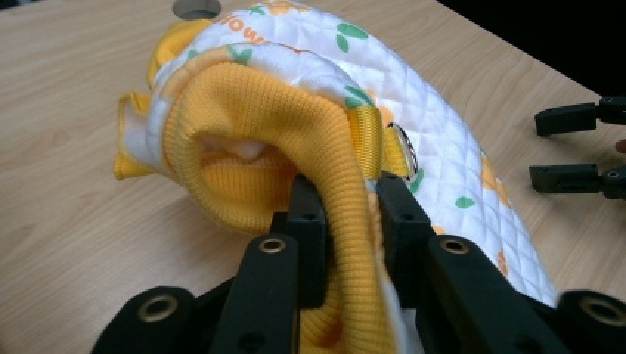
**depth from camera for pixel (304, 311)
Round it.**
8 cm

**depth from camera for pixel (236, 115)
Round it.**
9 cm

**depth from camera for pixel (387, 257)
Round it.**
8 cm

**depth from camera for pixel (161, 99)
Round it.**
9 cm

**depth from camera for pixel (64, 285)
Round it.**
18 cm

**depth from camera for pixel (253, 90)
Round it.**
8 cm

